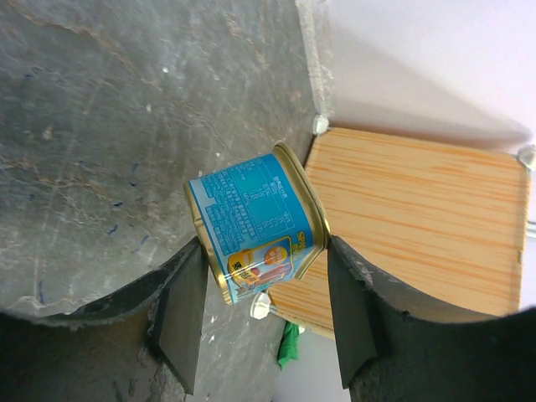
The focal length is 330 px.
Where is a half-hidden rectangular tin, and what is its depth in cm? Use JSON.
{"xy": [261, 222], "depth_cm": 13.9}
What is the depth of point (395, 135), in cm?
53.5
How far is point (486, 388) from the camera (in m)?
0.04
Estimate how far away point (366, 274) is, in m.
0.10
